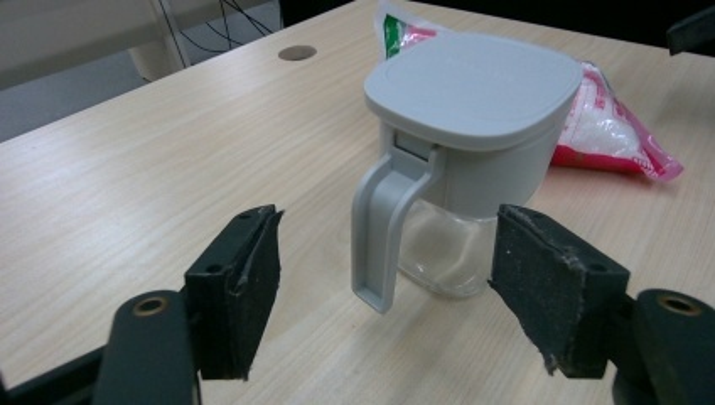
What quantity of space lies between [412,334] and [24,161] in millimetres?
360

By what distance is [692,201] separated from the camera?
0.822 feet

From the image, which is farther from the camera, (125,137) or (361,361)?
(125,137)

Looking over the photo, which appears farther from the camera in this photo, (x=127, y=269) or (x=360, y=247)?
(x=127, y=269)

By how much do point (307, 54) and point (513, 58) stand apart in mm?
355

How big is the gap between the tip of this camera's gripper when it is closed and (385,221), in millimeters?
26

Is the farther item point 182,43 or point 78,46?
point 182,43

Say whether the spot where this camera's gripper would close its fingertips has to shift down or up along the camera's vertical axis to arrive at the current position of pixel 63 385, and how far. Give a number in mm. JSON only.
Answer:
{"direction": "down", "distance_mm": 22}

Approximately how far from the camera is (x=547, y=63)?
15.3 centimetres

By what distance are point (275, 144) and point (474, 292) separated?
0.206m

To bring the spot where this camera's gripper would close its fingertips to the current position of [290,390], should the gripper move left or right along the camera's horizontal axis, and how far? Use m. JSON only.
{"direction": "left", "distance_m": 0.041}

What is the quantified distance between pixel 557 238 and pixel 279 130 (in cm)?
29.1

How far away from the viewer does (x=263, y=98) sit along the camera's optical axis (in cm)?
38.3

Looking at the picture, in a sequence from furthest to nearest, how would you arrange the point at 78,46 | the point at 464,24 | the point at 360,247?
1. the point at 78,46
2. the point at 464,24
3. the point at 360,247

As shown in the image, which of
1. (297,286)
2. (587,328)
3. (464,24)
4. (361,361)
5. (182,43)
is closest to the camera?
(587,328)

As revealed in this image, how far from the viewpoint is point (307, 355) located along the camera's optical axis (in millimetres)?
184

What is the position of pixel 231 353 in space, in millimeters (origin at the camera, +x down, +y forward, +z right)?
(29, 71, -25)

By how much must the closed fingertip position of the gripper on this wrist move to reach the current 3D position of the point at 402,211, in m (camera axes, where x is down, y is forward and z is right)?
(-0.004, 0.022, 0.007)

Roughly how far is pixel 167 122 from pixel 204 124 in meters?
0.040

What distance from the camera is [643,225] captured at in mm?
237

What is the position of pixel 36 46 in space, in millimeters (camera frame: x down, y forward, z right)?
(-516, 1200, -1060)

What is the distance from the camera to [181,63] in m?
1.570

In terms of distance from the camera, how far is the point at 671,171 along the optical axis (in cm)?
25.1

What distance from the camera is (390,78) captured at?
15.0 centimetres

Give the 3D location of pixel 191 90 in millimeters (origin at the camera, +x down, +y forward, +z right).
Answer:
(-125, 406, -185)

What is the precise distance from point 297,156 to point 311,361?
174 mm

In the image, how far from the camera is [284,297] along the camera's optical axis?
20.9 cm
